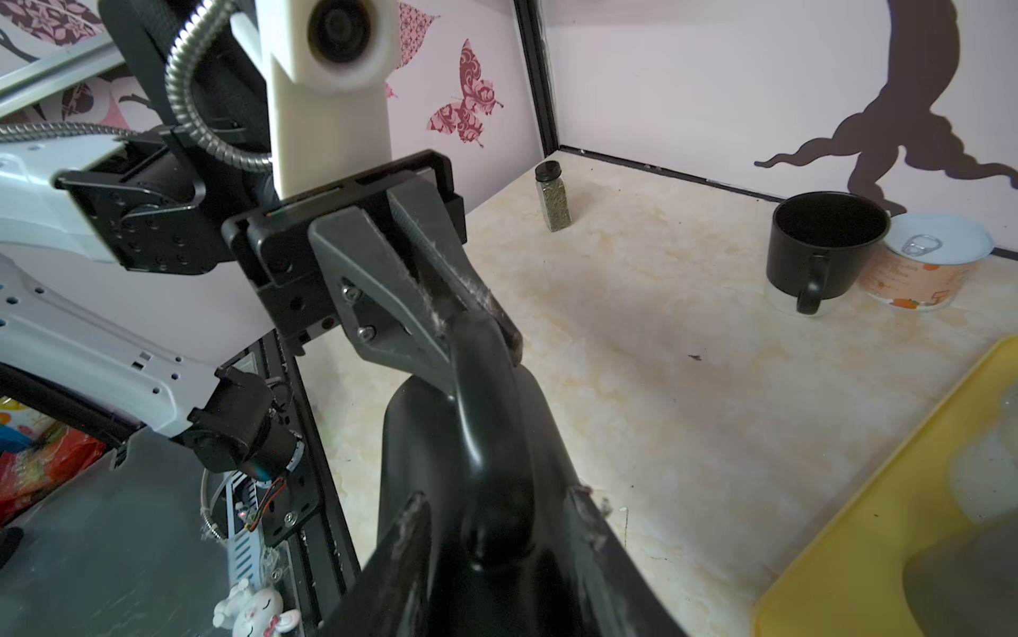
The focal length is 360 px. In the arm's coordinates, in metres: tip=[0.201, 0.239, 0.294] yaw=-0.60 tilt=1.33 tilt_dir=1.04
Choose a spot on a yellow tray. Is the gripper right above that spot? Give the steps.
Yellow tray: at (839, 593)
Spot straight below the gripper: (490, 505)
Error right in the image: about 0.179 m
Error up in the image: about 0.023 m (measured in the arm's xy plane; from this camera angle, the point appears below the landing spot)
Image right, in the arm's axes = (cos(yaw), sin(yaw)) = (cos(-0.60), sin(-0.60)) = (0.825, -0.565)
Image up, in the arm's axes = (-sin(yaw), cos(yaw)) = (0.565, 0.825)
Move = error right * image right + error up * image up = 0.179 * (0.825, -0.565) + 0.023 * (0.565, 0.825) = (0.161, -0.082) m
Target = tip + move = (0.201, 0.239) + (0.161, -0.082) = (0.362, 0.157) m
Distance to move = sqrt(0.161^2 + (-0.082)^2) = 0.181 m
Lined up (within 0.02 m)? 0.181 >= 0.02, so no
